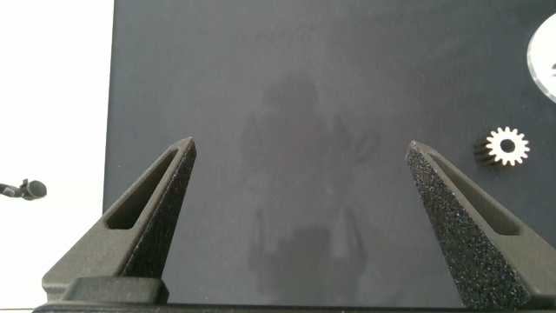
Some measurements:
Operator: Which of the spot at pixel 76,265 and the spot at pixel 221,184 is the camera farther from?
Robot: the spot at pixel 221,184
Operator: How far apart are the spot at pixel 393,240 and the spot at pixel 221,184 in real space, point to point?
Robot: about 0.210 m
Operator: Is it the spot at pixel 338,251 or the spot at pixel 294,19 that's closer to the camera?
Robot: the spot at pixel 338,251
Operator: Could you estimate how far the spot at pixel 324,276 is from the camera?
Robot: about 0.312 m
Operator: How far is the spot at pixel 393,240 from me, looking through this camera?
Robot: about 0.312 m
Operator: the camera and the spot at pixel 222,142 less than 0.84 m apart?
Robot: yes
